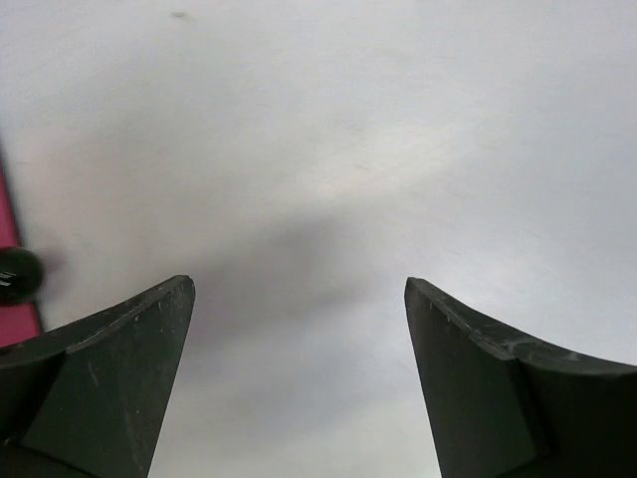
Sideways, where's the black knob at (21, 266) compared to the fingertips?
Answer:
Roughly 14.2 cm left.
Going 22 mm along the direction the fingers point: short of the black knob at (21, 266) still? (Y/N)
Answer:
Y
